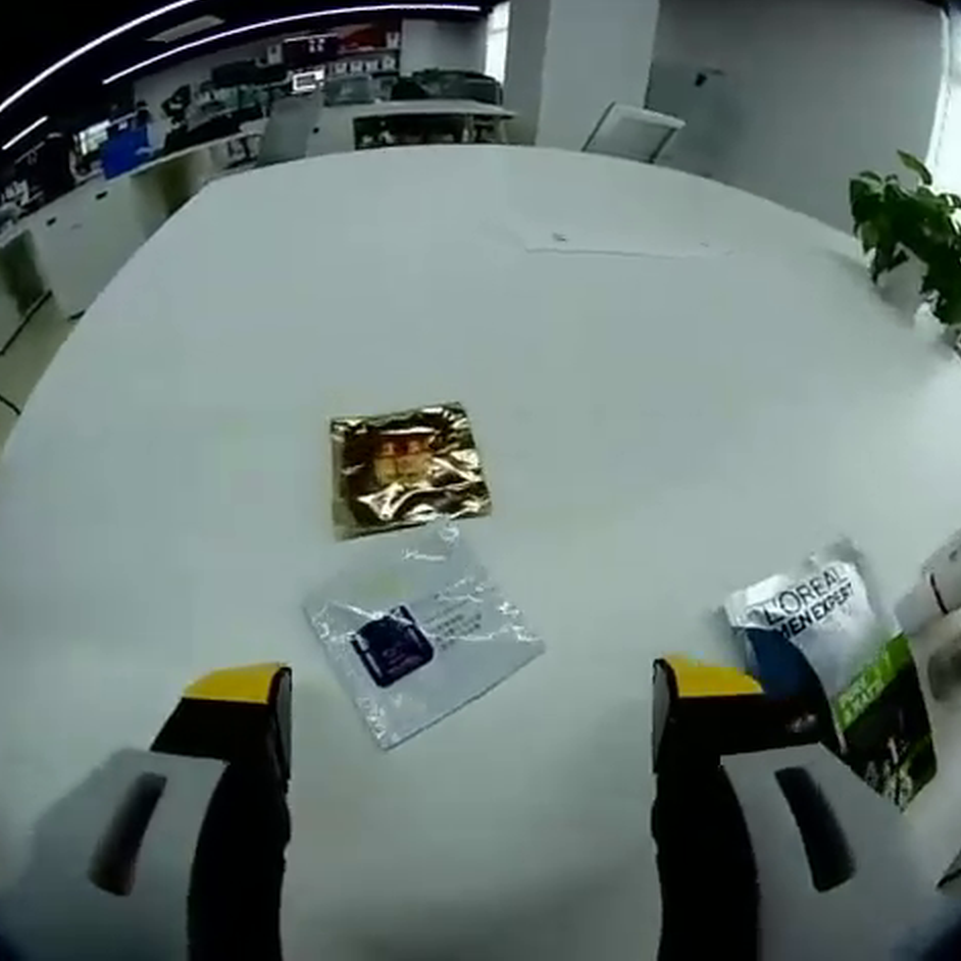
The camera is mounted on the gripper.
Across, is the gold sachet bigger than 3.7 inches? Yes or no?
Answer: No
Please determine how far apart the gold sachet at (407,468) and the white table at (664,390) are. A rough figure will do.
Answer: 6 inches
